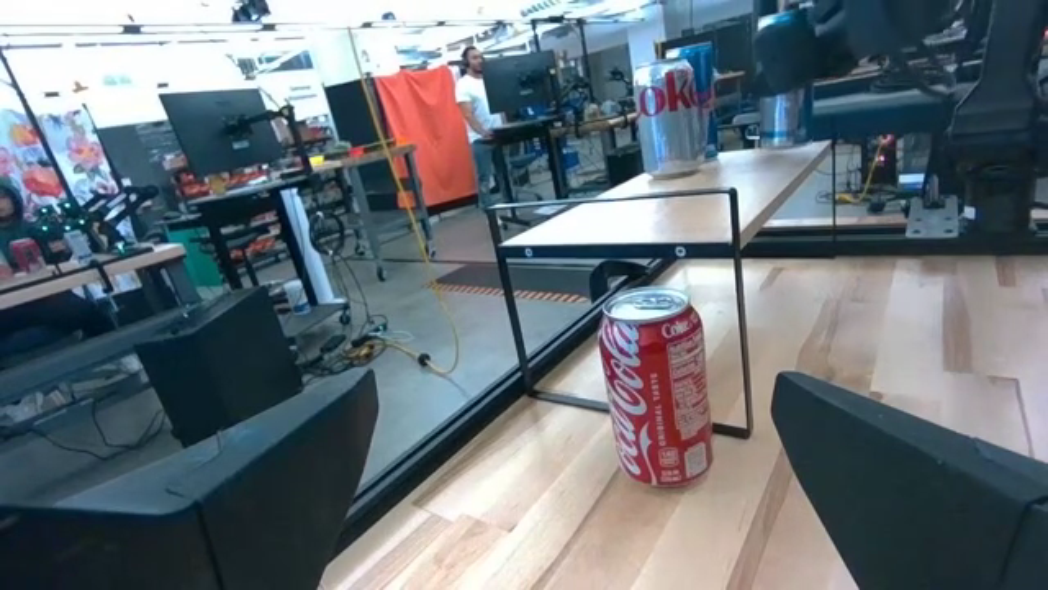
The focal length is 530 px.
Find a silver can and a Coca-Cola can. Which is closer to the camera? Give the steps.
Silver can: pixel (672, 123), depth: about 57.2 cm
Coca-Cola can: pixel (652, 346), depth: about 30.9 cm
Comparison: 30.9 < 57.2
Answer: Coca-Cola can
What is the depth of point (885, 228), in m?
0.649
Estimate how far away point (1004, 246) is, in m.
0.582
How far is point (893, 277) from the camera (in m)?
0.574
